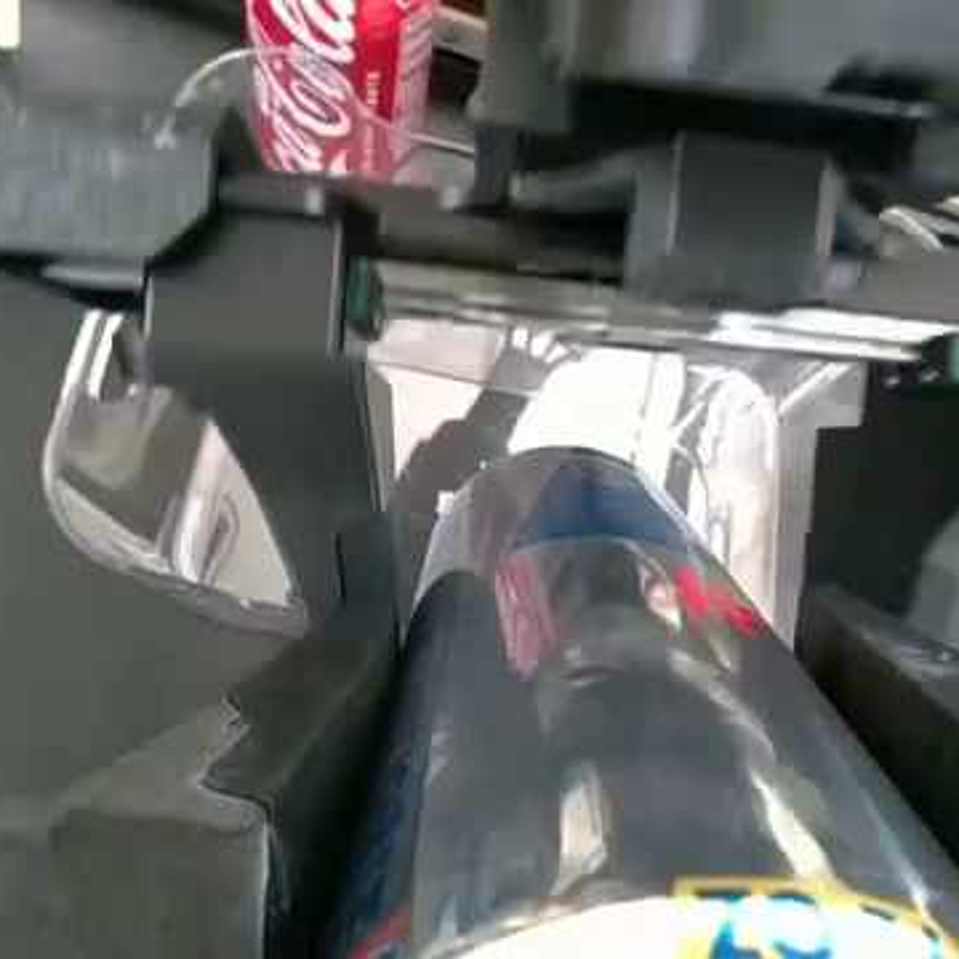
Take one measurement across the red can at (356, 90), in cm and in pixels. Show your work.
Real size ≈ 5.8 cm
Opposite edges: (257, 90), (424, 90)
Apparent size = 424 − 257 = 167 px
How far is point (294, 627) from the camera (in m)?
0.313
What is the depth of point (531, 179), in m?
0.110
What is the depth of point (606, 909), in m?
0.052
